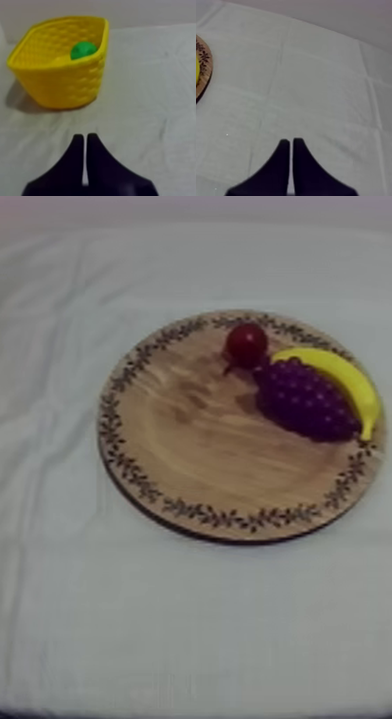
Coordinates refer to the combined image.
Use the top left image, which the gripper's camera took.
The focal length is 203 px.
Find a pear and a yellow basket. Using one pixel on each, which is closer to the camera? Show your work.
Pear: at (83, 50), depth ~ 46.6 cm
Yellow basket: at (55, 78), depth ~ 34.3 cm
Depths: 34.3 < 46.6
Closer: yellow basket
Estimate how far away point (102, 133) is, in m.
0.350
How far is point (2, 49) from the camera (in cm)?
68.2
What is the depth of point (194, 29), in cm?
58.0
